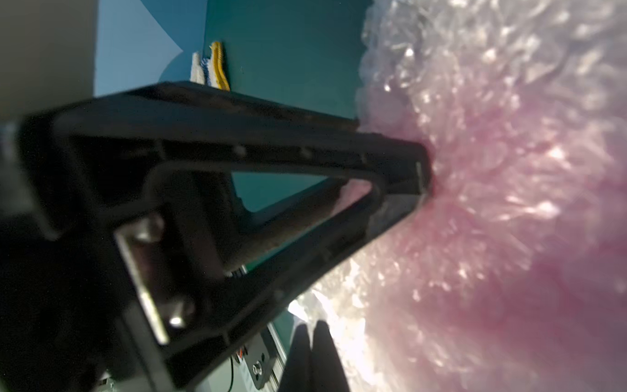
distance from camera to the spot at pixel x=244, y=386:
16.6 inches.
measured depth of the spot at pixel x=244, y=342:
3.2 inches.
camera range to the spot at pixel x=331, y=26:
8.9 inches.
